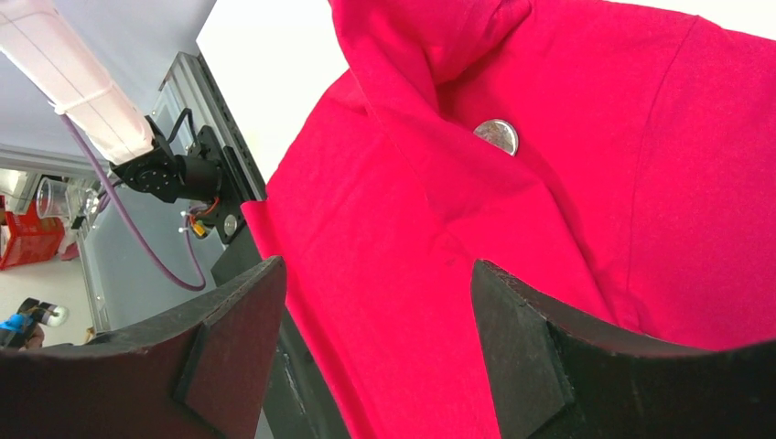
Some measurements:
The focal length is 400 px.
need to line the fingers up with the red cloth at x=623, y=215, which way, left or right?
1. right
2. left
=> 1
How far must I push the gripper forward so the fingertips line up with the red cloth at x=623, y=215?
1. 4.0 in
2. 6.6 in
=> 1
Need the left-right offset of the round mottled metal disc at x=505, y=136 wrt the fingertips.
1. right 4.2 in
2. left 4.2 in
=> 1
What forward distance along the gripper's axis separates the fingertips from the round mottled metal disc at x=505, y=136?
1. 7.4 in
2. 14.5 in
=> 1
